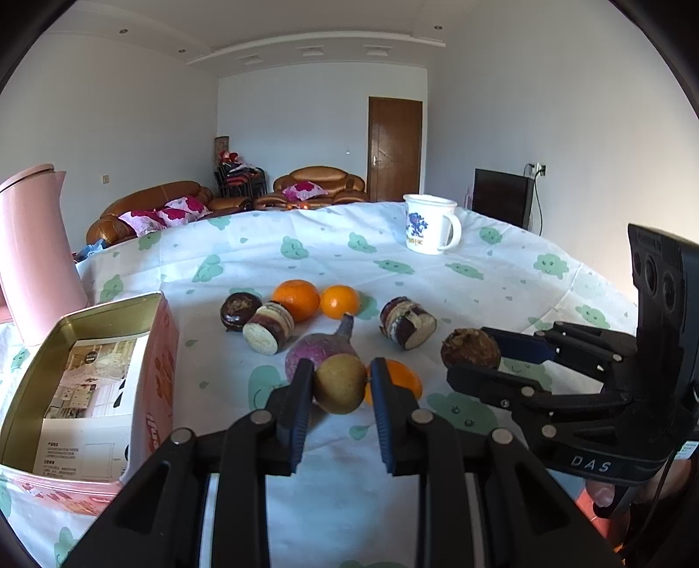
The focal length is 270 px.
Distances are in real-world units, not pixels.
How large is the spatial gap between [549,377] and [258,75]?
5.127 m

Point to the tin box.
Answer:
[88,372]

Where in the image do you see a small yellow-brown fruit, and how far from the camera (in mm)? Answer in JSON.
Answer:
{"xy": [340, 383], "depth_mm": 106}

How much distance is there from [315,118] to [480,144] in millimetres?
2716

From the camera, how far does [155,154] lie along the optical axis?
235.5 centimetres

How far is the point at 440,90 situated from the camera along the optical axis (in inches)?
108.06

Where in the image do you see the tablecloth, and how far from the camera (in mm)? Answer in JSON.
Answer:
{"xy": [306, 503], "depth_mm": 110}

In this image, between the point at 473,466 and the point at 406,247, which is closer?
the point at 473,466

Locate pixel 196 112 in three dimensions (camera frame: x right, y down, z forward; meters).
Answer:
(-2.248, -2.882, 2.930)

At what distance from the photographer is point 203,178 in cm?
350.9

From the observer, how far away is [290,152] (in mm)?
3821

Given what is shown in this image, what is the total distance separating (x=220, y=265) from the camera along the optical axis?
38.0 cm

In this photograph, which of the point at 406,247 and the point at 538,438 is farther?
the point at 406,247

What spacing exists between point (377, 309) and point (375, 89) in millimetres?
4556

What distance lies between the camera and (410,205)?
0.434 metres

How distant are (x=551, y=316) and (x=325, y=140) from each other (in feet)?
14.219

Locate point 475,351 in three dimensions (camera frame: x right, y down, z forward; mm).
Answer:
(78, 31, 139)

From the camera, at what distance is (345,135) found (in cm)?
369.1

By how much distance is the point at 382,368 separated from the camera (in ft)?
0.355

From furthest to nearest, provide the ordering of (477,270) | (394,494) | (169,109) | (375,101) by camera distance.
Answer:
(375,101), (169,109), (477,270), (394,494)
